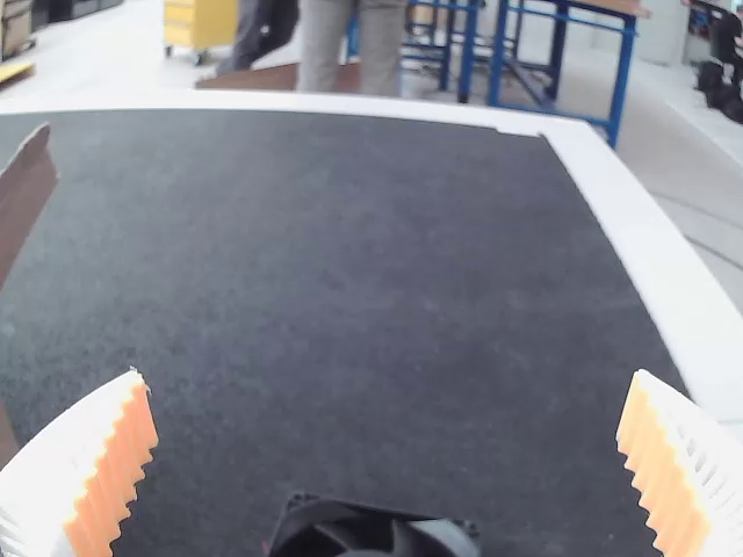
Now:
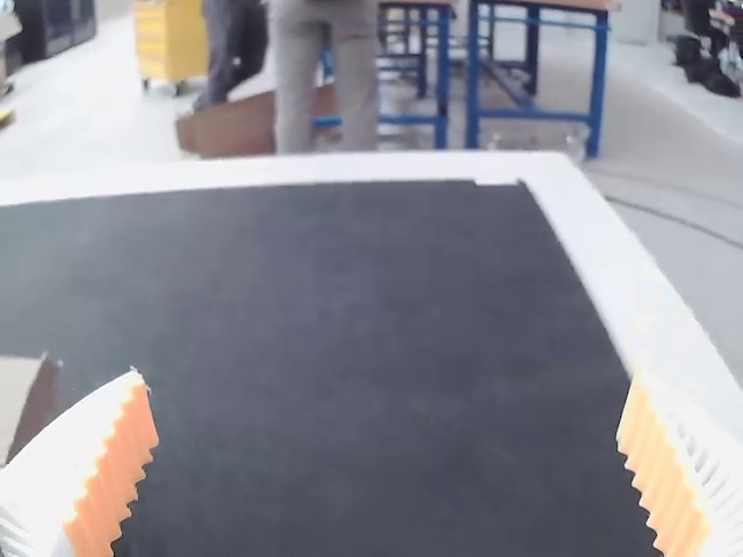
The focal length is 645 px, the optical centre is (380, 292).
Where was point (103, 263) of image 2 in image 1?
[111, 162]
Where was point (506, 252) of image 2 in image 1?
[524, 188]
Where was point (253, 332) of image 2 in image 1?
[257, 225]
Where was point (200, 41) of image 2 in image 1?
[227, 12]
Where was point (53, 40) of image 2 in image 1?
[81, 2]
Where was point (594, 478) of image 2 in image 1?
[612, 391]
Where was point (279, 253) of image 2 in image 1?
[292, 164]
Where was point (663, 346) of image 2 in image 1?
[680, 288]
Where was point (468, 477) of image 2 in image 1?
[475, 372]
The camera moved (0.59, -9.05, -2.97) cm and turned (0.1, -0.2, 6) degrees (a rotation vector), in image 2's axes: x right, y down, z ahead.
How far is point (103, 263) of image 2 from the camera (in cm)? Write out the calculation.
Same point in image 1: (111, 162)
Lens distortion: too large to triangulate
Estimated depth ~ 75.8 cm
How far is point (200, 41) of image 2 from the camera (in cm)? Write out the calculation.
Same point in image 1: (227, 12)
Lens distortion: too large to triangulate
Estimated depth ~ 476.0 cm
